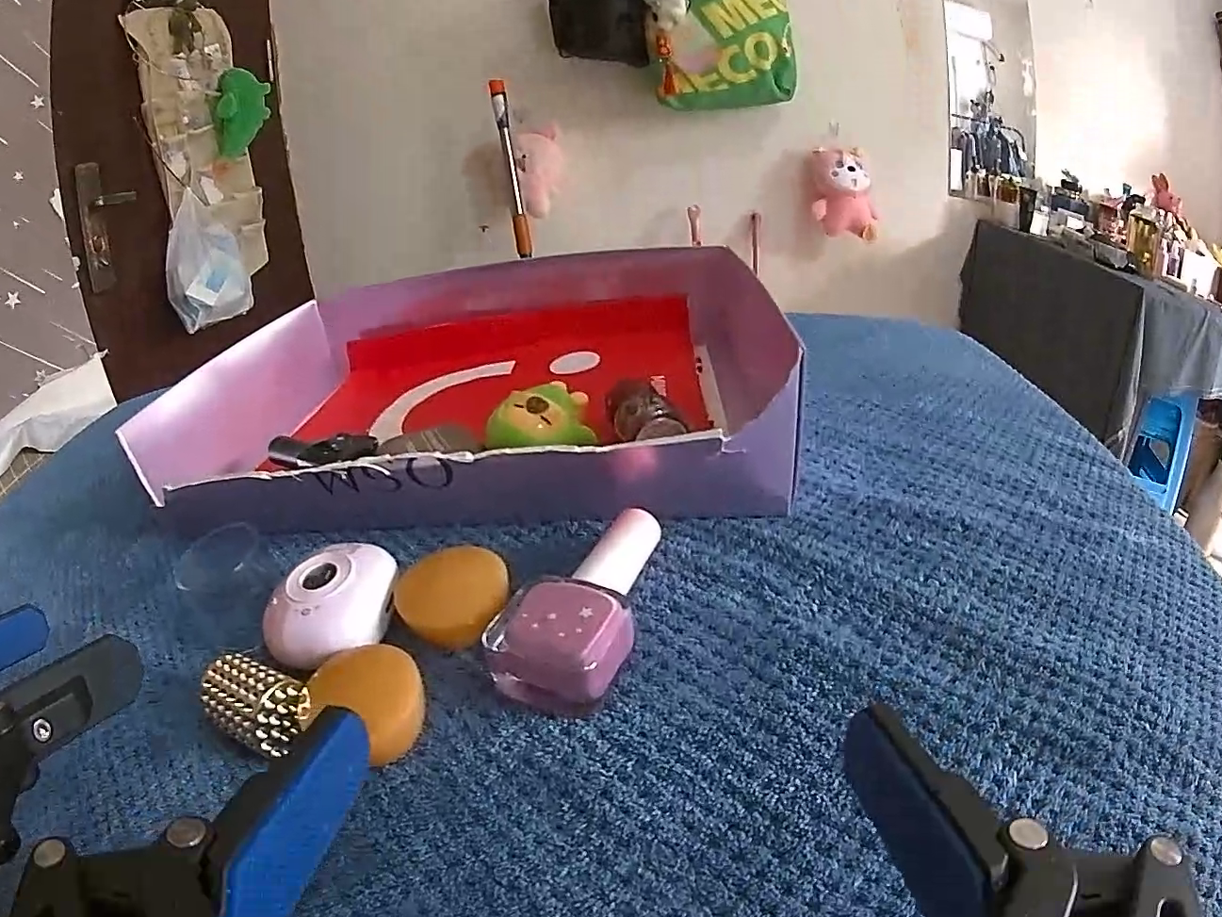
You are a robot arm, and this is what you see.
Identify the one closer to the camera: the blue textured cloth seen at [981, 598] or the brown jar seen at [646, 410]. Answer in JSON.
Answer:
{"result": "blue textured cloth"}
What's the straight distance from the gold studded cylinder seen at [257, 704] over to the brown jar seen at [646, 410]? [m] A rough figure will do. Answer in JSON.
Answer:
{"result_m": 0.18}
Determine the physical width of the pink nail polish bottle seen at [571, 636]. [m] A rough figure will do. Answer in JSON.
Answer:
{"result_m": 0.03}
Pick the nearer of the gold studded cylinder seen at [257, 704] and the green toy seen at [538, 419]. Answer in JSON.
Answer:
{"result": "gold studded cylinder"}
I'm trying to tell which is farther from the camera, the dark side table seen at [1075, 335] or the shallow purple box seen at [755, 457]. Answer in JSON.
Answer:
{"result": "dark side table"}
